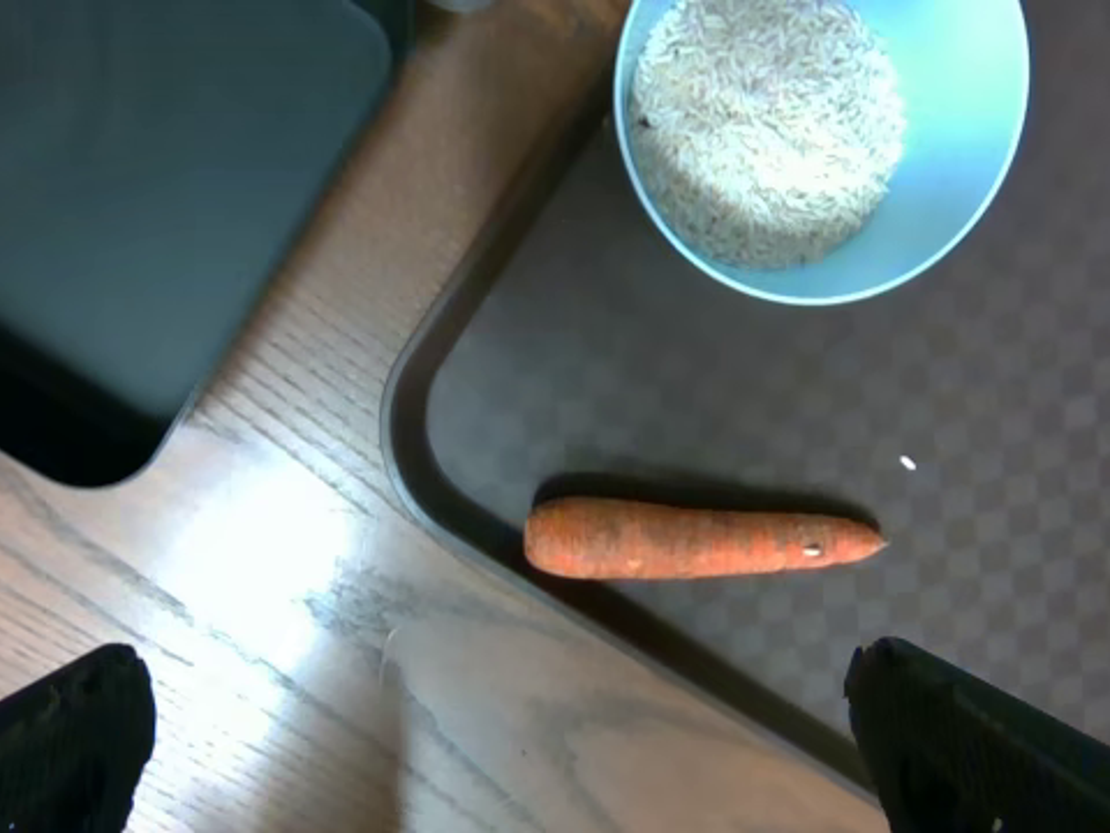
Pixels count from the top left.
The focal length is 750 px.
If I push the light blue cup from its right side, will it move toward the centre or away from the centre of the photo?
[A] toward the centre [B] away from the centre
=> A
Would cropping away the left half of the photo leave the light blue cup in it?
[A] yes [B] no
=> A
